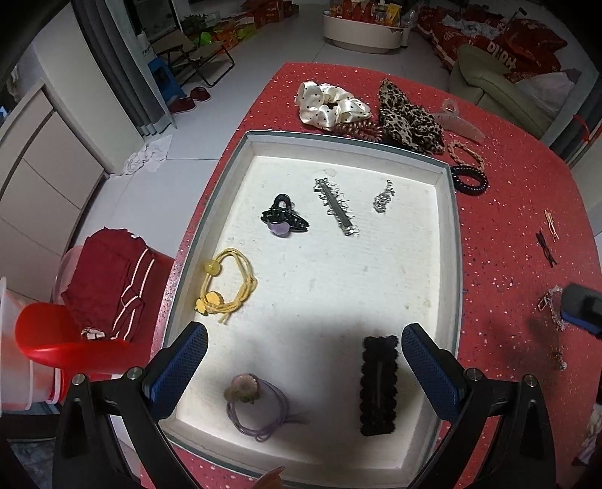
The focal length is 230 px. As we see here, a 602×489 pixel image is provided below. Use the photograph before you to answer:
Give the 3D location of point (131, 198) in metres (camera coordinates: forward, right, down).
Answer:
(0.938, -0.895, -0.307)

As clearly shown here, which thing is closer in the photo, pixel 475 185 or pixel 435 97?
pixel 475 185

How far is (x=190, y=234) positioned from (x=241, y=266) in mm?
70

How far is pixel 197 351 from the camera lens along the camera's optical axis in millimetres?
92

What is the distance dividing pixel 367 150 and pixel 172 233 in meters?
0.895

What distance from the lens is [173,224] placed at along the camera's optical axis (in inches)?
34.31

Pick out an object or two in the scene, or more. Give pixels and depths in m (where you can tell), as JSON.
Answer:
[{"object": "brown coil tie", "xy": [358, 130]}, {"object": "yellow hair tie", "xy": [226, 286]}, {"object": "silver charm", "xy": [383, 196], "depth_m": 0.208}, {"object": "silver bar clip", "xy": [336, 211], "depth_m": 0.198}, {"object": "red table", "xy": [508, 233]}, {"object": "black coil tie", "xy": [468, 179]}]

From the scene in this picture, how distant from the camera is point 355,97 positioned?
0.280 metres

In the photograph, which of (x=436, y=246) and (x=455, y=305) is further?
(x=436, y=246)

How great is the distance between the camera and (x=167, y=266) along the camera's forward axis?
0.537 meters

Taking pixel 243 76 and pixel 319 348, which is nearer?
pixel 319 348

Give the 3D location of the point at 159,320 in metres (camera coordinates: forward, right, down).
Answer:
(0.179, -0.133, 0.059)

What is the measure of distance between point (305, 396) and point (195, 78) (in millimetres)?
2201

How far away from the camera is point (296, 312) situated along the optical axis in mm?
176

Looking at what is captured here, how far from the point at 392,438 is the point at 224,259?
8.31 inches

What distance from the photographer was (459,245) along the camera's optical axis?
0.510 feet

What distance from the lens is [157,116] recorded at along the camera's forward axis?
3.246 feet

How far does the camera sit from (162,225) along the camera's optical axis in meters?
0.873
